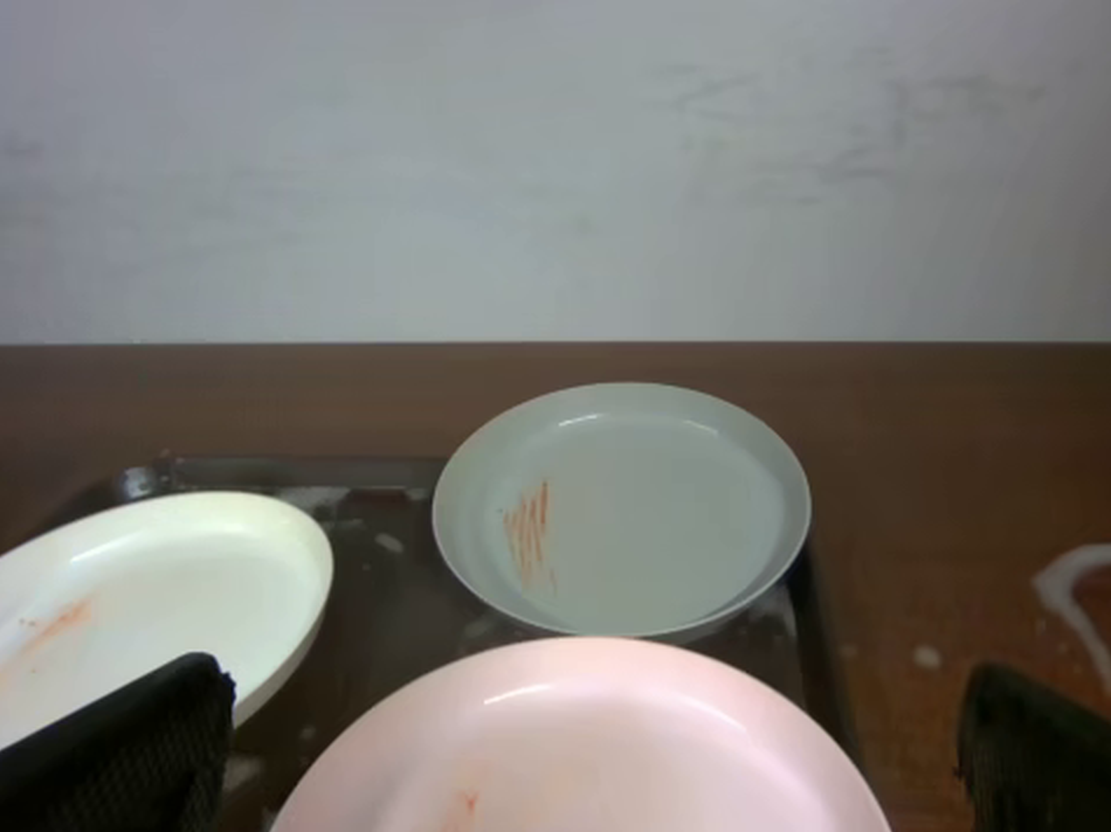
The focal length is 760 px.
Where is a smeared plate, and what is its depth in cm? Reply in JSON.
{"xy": [625, 491], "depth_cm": 41.5}
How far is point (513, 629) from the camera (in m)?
0.341
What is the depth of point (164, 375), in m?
0.618
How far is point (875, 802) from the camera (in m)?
0.240
